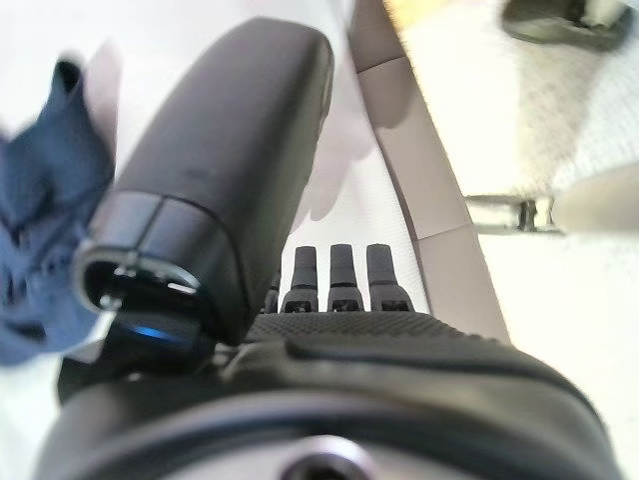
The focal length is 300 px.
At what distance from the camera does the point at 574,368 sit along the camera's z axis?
64.5cm

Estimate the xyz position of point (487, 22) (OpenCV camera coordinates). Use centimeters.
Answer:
(43.1, -48.2, 67.0)

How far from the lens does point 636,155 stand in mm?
606

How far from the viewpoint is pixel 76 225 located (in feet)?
0.714

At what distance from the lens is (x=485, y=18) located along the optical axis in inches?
26.05

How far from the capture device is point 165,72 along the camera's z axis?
11.41 inches

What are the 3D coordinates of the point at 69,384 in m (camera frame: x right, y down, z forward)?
(-0.039, 0.025, 0.052)

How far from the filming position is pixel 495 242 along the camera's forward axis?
0.701 meters

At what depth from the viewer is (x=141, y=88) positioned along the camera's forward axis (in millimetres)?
289

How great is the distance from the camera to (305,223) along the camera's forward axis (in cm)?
28.4

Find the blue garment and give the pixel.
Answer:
(46,230)
